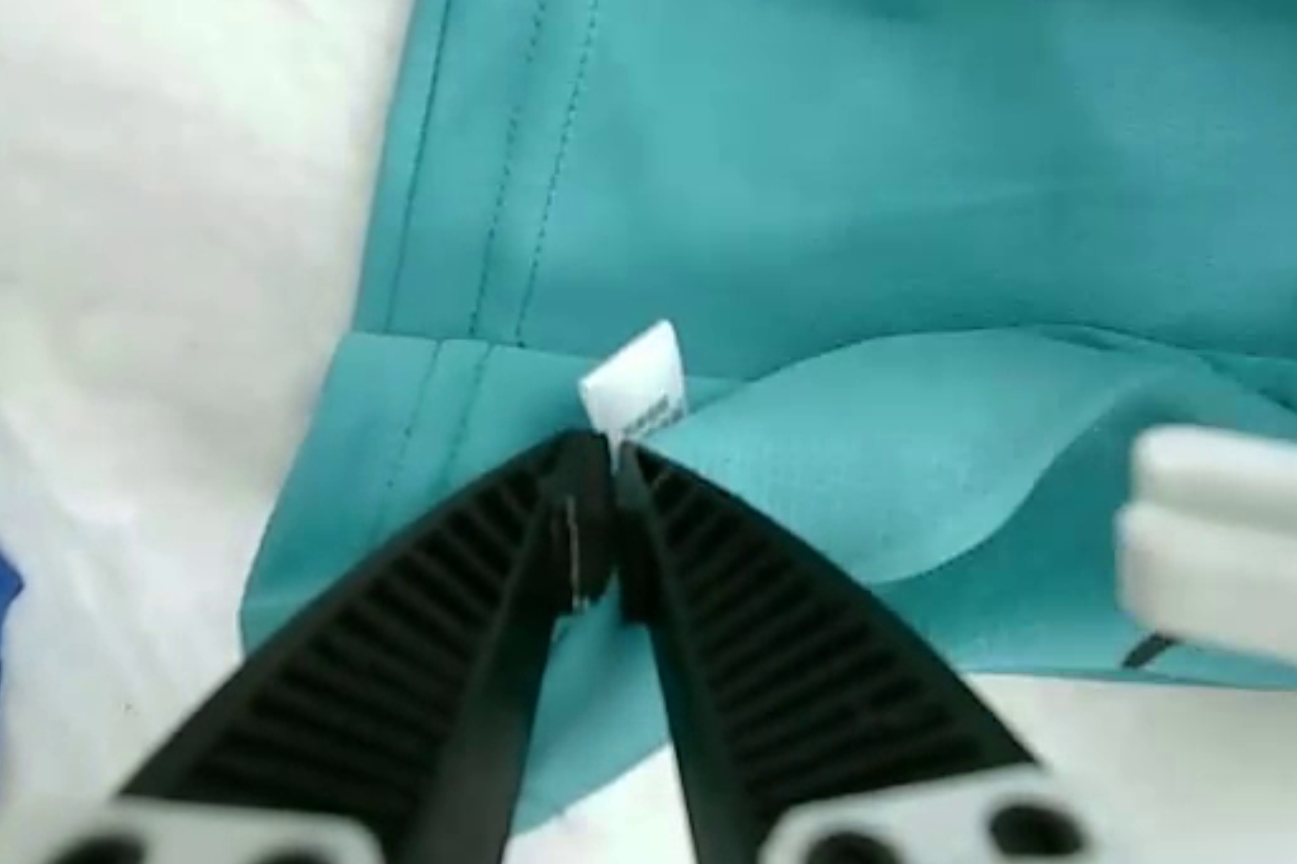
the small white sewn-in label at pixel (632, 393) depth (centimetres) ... 15.8
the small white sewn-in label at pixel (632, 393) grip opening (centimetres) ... 1.6
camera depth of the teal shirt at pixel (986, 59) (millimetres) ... 155
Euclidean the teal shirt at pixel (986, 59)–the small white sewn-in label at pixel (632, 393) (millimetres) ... 66
